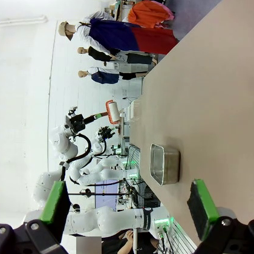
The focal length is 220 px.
Q: At what distance from the camera does the table @ (240, 100) appear (feet)? Format: JSON
A: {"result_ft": 1.2}
Q: Compute the depth of the spot at pixel (0, 99) in camera coordinates. Use feet. Format: JSON
A: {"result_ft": 13.6}
Q: what is distance of the spot at pixel (214, 215) to the camera
Use feet. Format: JSON
A: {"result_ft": 0.3}
Q: which one is more distant the spot at pixel (16, 56) or the spot at pixel (194, 14)
Format: JSON
A: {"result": "spot at pixel (16, 56)"}
Q: For the log: distance between the spot at pixel (16, 56) and the table @ (240, 100) (feet)? Format: JSON
A: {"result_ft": 16.3}
Q: Estimate the real-world distance between the spot at pixel (0, 99) and the spot at pixel (168, 197). Use feet. Format: JSON
A: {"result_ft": 14.8}
